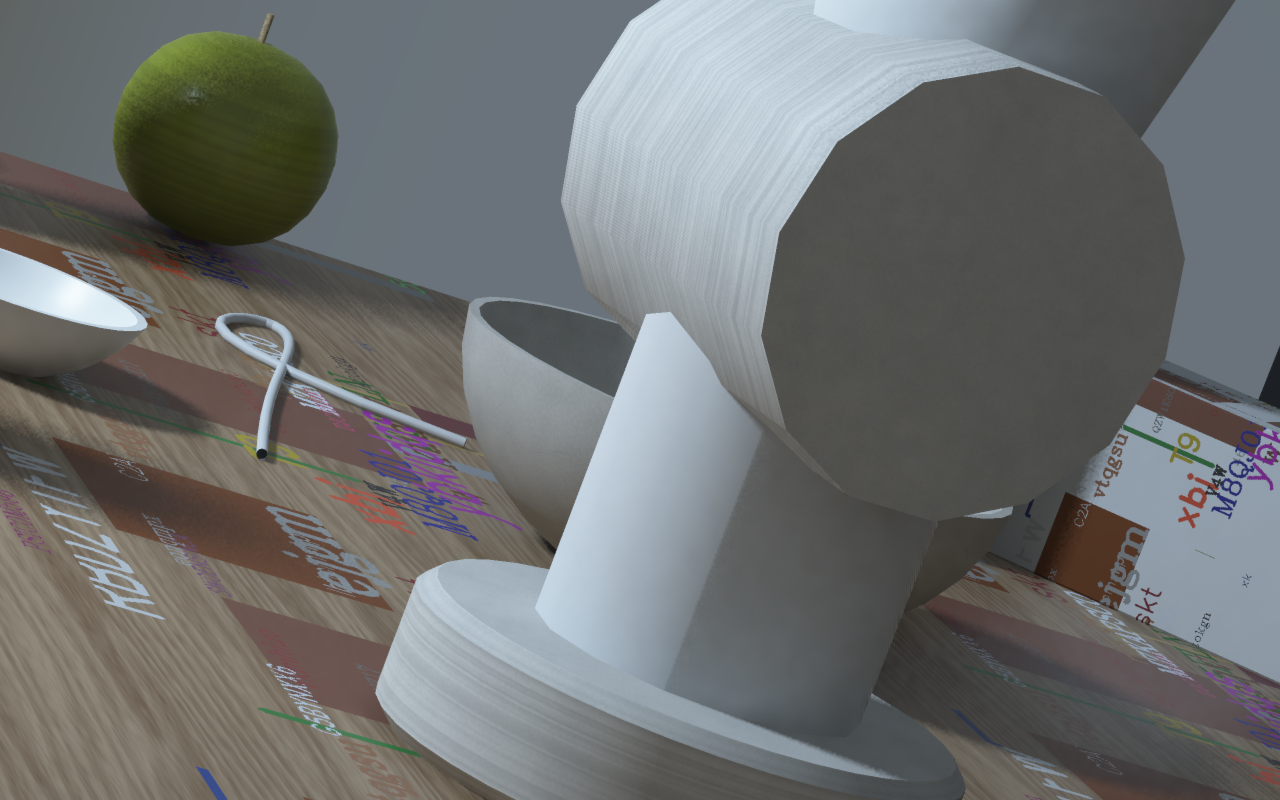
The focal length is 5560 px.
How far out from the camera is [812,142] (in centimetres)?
122.6

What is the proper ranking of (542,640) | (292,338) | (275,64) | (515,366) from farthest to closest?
(275,64)
(292,338)
(515,366)
(542,640)

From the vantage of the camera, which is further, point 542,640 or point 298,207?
point 298,207

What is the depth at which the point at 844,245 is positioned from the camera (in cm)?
122.6

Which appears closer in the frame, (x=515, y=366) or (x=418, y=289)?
(x=515, y=366)

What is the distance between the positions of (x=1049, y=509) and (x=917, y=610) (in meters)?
0.16

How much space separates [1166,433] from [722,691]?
0.59m

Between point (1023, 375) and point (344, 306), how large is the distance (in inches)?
25.24

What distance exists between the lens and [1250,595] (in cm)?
182.4

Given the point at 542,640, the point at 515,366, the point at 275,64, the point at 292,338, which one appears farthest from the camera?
the point at 275,64

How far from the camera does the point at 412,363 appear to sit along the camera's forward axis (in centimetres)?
180.6

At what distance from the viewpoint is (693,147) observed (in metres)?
1.26

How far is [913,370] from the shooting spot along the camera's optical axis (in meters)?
1.24

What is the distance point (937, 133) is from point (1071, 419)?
0.08 metres

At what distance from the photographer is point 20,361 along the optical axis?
5.023ft

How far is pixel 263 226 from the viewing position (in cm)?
187.2

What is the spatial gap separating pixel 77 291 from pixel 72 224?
0.24m

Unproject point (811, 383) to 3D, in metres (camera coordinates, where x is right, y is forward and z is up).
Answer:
(0.038, 1.233, 0.004)

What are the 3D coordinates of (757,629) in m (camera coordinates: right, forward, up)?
(0.027, 1.268, -0.052)

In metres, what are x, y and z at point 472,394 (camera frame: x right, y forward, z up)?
(-0.047, 1.562, 0.002)

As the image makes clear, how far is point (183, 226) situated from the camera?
187.4cm

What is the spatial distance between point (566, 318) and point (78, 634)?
394 mm
